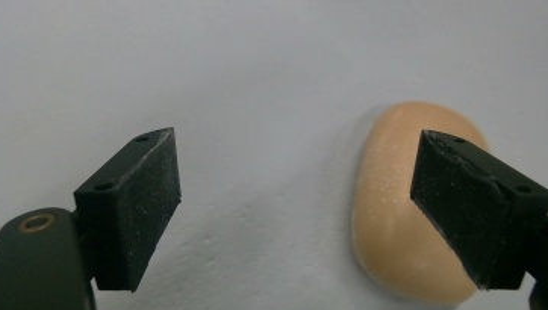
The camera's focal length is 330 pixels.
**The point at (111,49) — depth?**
approximately 0.179 m

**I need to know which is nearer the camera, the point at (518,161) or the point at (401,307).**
the point at (401,307)

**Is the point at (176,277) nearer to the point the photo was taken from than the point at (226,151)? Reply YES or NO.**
YES

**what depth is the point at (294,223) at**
approximately 0.142 m

